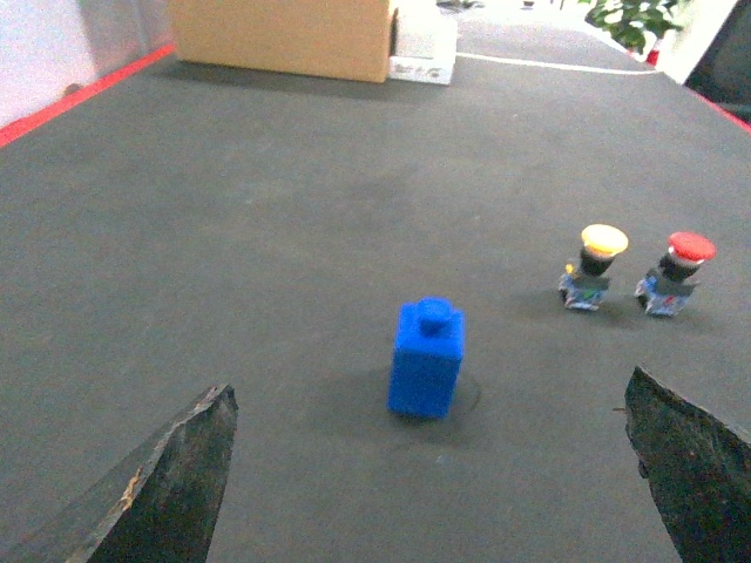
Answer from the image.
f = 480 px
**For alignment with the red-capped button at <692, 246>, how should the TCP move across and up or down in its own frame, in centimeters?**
27.0 right and 11.0 down

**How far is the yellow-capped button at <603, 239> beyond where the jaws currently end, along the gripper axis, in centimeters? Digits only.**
31.6

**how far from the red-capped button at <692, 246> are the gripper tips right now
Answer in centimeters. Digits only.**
42.8

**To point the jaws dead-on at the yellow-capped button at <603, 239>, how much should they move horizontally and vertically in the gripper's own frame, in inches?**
7.4 right and 4.1 down

